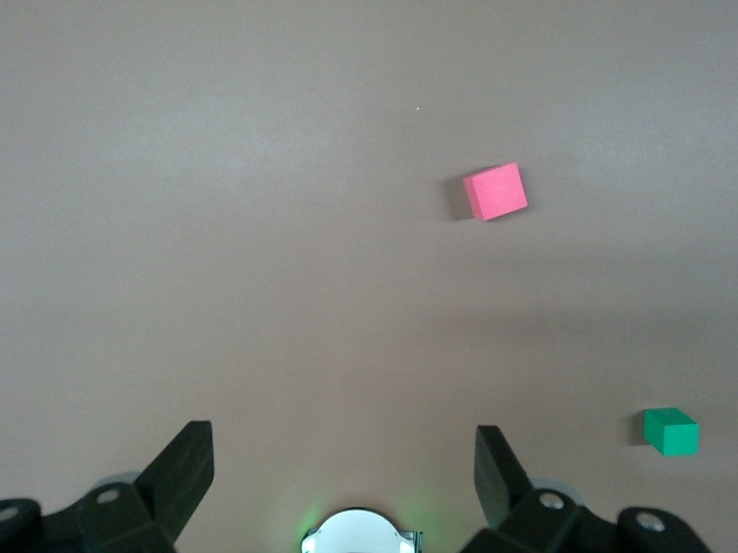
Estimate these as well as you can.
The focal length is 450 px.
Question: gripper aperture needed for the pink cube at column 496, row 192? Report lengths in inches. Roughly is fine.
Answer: Roughly 3 in.

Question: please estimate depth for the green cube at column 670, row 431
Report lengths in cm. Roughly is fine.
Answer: I'd say 64 cm.

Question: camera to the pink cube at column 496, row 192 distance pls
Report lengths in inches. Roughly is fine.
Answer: 23 in from the camera.

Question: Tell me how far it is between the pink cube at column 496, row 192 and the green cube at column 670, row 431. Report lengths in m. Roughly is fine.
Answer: 0.44 m or so.

